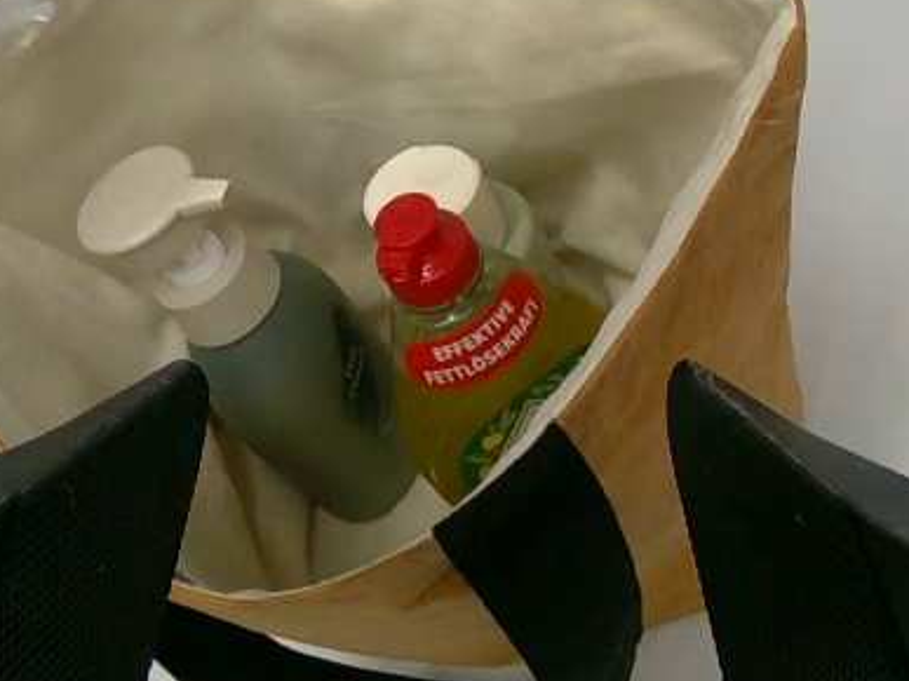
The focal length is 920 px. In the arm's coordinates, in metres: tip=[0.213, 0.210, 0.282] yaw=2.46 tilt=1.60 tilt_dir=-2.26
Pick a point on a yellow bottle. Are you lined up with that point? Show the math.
Yellow bottle: at (482, 351)
Spot straight below the gripper: (500, 462)
Error right in the picture ~ -0.027 m
Error up in the picture ~ 0.077 m
Picture right, in the arm's axes = (cos(yaw), sin(yaw)) = (cos(2.46), sin(2.46)) = (-0.777, 0.630)
Picture up, in the arm's axes = (-sin(yaw), cos(yaw)) = (-0.630, -0.777)
Move = error right * picture right + error up * picture up = -0.027 * (-0.777, 0.630) + 0.077 * (-0.630, -0.777) = (-0.028, -0.077) m
Goal = tip + move = (0.213, 0.210) + (-0.028, -0.077) = (0.185, 0.133) m
Length of the move = sqrt((-0.028)**2 + (-0.077)**2) = 0.082 m
Lined up (within 0.02 m)? 0.082 >= 0.02, so no
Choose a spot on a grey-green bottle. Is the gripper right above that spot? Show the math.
Grey-green bottle: at (297, 374)
Spot straight below the gripper: (500, 462)
Error right in the picture ~ -0.122 m
Error up in the picture ~ 0.123 m
Picture right, in the arm's axes = (cos(yaw), sin(yaw)) = (cos(2.46), sin(2.46)) = (-0.777, 0.630)
Picture up, in the arm's axes = (-sin(yaw), cos(yaw)) = (-0.630, -0.777)
Move = error right * picture right + error up * picture up = -0.122 * (-0.777, 0.630) + 0.123 * (-0.630, -0.777) = (0.017, -0.172) m
Goal = tip + move = (0.213, 0.210) + (0.017, -0.172) = (0.230, 0.038) m
Length of the move = sqrt(0.017**2 + (-0.172)**2) = 0.173 m
Lined up (within 0.02 m)? 0.173 >= 0.02, so no
